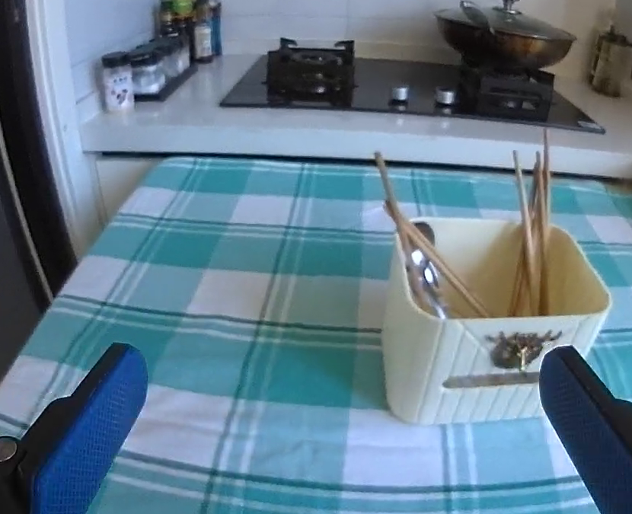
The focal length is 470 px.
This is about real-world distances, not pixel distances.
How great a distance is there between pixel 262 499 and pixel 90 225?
70.0 cm

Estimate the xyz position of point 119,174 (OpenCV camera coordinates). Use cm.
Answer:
(-36.5, -14.6, 81.0)

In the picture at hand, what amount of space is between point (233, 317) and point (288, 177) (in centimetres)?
30.6

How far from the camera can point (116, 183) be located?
0.820 m

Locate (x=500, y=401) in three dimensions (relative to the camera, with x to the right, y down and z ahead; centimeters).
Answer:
(14.7, 12.0, 34.7)

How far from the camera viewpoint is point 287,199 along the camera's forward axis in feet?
2.193

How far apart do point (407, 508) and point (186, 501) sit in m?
0.161

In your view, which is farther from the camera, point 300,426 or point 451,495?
point 300,426

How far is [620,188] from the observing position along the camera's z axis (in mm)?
715

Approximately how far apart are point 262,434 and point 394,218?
207 millimetres

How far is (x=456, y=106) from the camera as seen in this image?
2.754 feet

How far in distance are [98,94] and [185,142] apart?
23.5 centimetres

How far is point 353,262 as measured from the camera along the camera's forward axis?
21.68 inches

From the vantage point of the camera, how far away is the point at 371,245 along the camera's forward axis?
1.893 ft

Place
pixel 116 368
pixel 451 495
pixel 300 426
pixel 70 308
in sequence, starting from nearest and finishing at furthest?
pixel 116 368 → pixel 451 495 → pixel 300 426 → pixel 70 308

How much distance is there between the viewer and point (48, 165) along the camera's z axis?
0.731m

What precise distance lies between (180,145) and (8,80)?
0.338m

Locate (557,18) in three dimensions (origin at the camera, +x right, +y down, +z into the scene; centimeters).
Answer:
(68.2, -66.4, 107.6)

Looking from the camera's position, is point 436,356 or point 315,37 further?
point 315,37

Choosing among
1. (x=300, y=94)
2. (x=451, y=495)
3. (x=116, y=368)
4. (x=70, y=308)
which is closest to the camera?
(x=116, y=368)

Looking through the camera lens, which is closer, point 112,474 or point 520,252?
point 112,474

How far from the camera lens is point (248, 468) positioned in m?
0.336

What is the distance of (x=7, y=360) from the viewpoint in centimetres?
110.3
